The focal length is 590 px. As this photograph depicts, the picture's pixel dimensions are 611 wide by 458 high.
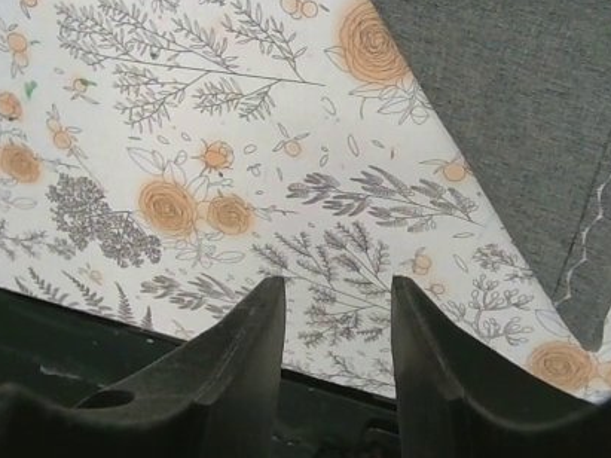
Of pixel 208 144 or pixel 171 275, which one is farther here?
pixel 171 275

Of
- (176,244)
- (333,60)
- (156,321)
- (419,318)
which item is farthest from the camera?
(156,321)

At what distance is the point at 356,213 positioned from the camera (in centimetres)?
33.5

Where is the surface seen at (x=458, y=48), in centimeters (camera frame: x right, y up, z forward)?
(7.2, 8.5, 26.7)

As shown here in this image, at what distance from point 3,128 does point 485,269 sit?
31.2cm

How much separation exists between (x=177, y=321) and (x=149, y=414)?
0.368 metres

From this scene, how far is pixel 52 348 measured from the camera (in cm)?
48.1

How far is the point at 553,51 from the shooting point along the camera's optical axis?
0.848ft

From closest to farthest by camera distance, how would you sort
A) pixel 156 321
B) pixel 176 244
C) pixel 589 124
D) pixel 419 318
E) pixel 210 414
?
pixel 210 414, pixel 419 318, pixel 589 124, pixel 176 244, pixel 156 321

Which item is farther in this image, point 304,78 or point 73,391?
point 73,391

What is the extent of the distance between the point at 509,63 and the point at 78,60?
0.779 feet

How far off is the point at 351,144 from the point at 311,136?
0.023m

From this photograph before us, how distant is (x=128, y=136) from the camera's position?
0.355 meters

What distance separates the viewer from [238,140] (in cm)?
33.3

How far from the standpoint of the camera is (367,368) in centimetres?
39.2

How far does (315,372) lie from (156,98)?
8.22 inches

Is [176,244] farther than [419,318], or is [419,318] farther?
[176,244]

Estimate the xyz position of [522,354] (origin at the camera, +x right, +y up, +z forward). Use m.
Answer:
(0.132, -0.076, 0.349)

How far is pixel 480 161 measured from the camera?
0.936 feet

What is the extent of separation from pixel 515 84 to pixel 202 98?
166mm

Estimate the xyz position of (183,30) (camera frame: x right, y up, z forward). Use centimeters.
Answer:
(-6.4, 10.5, 31.0)

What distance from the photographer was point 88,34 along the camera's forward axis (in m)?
0.328

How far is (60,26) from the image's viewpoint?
331mm
